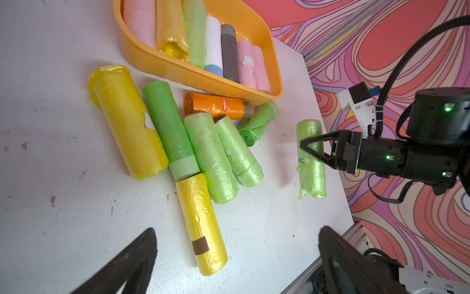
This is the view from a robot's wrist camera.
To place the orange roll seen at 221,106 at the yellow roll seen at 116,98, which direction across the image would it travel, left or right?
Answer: Left
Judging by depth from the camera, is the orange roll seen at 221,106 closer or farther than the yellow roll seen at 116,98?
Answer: Farther
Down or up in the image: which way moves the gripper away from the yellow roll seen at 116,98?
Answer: Down
